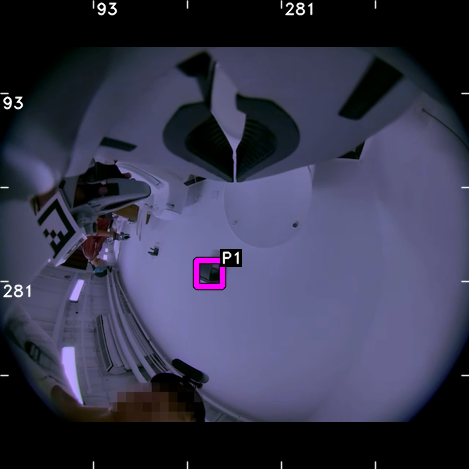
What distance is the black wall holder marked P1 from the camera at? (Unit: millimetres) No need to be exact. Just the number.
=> 730
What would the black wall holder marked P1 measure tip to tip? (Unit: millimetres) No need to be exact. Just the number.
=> 185
